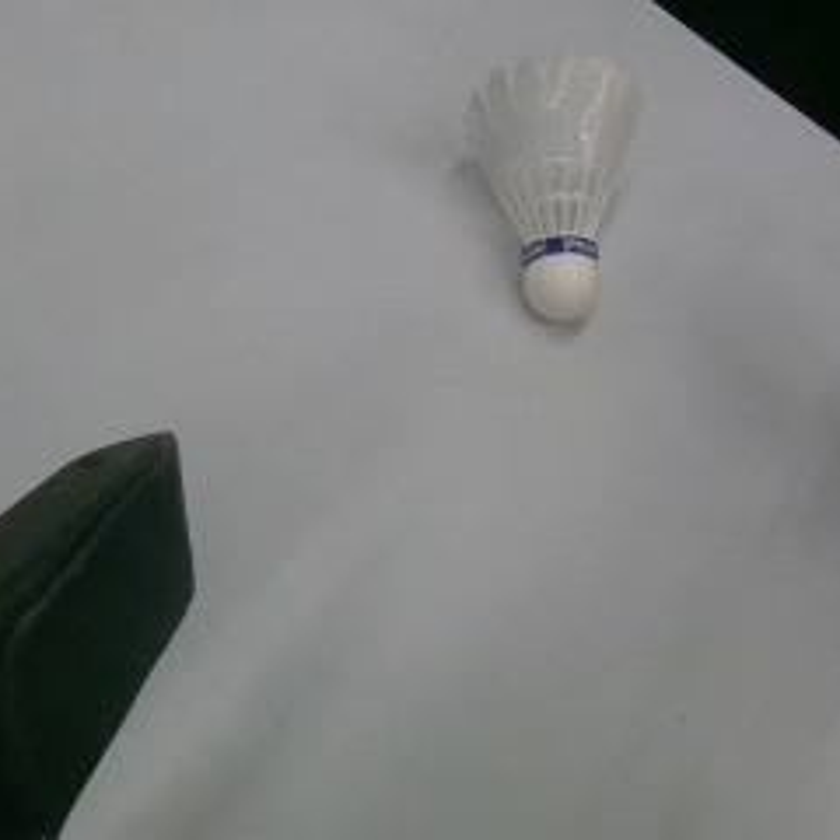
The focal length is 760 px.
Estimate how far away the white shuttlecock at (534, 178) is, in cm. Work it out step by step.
Real span ≈ 4.5 cm
Opposite edges: (481, 167), (607, 195)
Span in the image = √((607 - 481)² + (195 - 167)²) = 129 px
Depth = focal length · real span / span in the image = 760 · 4.5 / 129 = 26.5 cm
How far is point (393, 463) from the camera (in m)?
0.215
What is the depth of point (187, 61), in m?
0.270
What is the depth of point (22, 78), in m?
0.242
